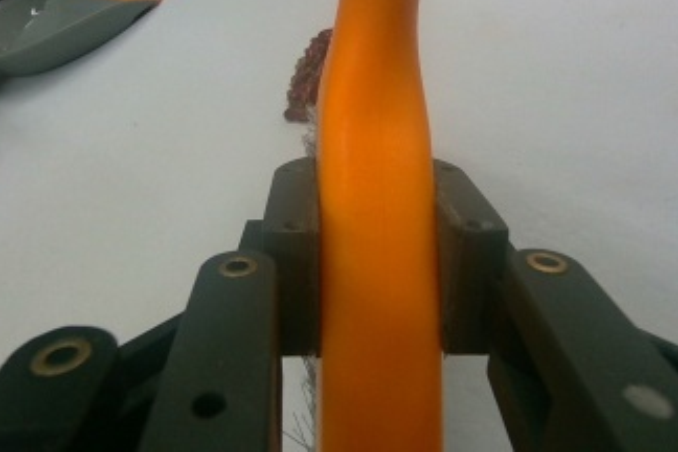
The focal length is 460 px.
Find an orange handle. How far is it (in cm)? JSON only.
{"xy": [379, 317], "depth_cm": 8.1}
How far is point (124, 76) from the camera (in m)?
0.356
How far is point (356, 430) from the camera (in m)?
0.079
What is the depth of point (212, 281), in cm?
7.0
